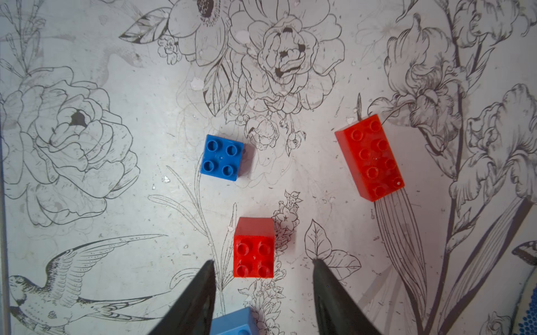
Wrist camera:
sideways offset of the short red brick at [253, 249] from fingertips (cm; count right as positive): -0.9
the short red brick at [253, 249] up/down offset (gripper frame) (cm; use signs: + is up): -3.0
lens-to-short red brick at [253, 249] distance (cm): 14.2
